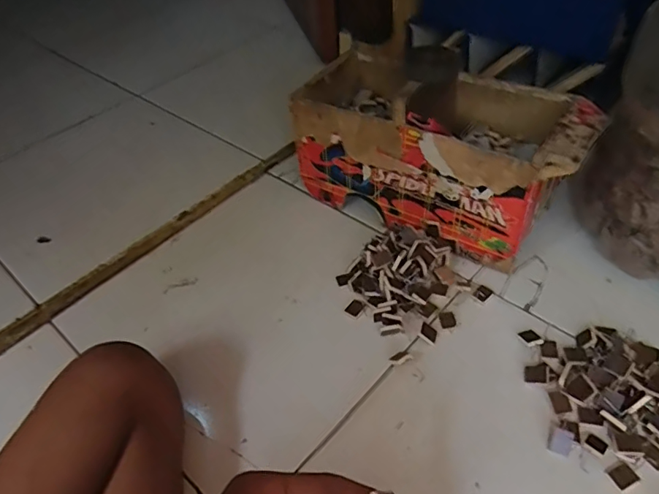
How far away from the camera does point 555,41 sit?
0.913 metres

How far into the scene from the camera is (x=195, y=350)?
616mm

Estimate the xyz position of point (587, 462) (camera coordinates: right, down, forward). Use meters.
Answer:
(0.247, 0.207, 0.489)

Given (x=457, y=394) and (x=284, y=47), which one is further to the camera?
(x=284, y=47)

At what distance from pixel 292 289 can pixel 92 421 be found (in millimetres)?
281

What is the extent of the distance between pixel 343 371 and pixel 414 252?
174 millimetres

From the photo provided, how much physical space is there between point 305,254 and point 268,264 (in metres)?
0.052

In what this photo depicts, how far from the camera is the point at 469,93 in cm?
70.9

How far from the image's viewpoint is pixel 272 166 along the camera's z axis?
33.30 inches

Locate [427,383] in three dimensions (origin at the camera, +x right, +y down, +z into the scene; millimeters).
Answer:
(108, 151, 564)

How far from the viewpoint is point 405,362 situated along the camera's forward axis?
581 millimetres

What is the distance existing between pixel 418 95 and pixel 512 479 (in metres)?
0.424

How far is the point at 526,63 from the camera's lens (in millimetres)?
888

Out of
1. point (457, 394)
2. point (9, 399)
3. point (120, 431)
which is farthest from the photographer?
point (9, 399)

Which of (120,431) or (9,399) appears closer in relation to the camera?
(120,431)

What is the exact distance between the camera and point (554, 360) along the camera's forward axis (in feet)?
1.837

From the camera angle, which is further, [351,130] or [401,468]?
[351,130]

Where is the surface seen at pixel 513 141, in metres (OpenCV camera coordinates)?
(0.241, -0.138, 0.667)

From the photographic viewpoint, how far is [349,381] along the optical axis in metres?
0.574

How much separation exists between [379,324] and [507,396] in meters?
0.161

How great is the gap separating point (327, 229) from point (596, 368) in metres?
0.370

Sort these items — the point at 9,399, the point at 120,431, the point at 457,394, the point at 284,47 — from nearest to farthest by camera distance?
the point at 120,431 → the point at 457,394 → the point at 9,399 → the point at 284,47

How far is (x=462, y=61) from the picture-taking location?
3.056ft
